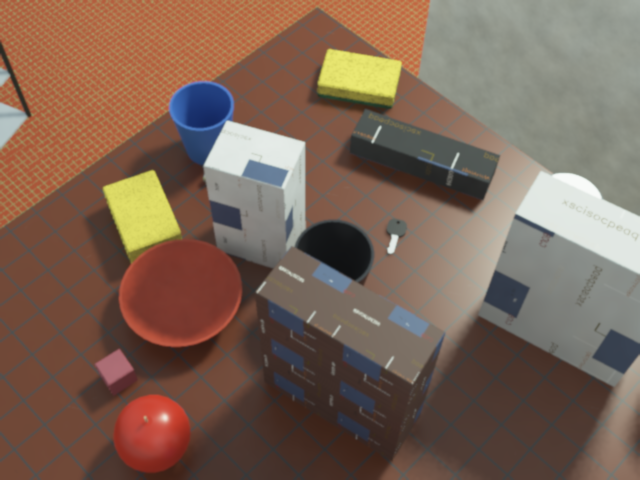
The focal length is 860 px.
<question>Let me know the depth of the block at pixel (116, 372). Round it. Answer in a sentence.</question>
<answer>From the look of it, the block at pixel (116, 372) is 35 inches from the camera.</answer>
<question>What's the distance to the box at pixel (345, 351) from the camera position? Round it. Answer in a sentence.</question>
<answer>From where the picture was taken, the box at pixel (345, 351) is about 29 inches away.</answer>
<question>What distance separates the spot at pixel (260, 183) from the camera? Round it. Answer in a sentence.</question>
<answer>Measured from the camera, the spot at pixel (260, 183) is 34 inches away.</answer>
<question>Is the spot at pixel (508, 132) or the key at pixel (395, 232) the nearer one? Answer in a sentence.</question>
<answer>Between the spot at pixel (508, 132) and the key at pixel (395, 232), the one that comes first in depth is the key at pixel (395, 232).</answer>
